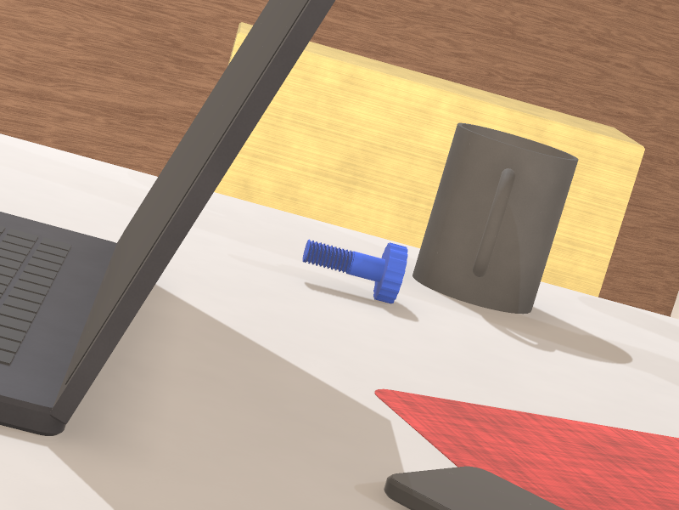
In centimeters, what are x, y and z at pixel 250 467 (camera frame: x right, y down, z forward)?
(-3.7, 8.9, 75.1)

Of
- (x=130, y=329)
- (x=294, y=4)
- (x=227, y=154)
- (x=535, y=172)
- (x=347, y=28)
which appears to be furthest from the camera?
(x=347, y=28)

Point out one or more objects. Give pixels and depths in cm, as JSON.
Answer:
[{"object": "mug", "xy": [494, 218], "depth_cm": 120.4}]

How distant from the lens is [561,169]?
1.246m

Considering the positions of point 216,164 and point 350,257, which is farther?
point 350,257

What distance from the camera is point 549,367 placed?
1.118m

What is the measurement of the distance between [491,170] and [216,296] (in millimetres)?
272

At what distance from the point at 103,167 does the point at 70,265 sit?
41.6 centimetres

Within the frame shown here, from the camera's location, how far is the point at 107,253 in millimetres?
1020

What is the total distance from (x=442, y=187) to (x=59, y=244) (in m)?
0.353

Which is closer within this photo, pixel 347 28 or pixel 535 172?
pixel 535 172

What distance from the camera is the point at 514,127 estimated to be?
142.95 inches

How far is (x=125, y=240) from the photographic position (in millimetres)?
965

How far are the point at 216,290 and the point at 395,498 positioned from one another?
1.085ft

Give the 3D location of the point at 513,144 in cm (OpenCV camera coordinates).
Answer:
(12.7, -8.1, 131.7)

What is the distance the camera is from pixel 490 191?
1.238 m

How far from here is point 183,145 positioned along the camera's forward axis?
38.03 inches

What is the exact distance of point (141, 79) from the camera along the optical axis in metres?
4.336
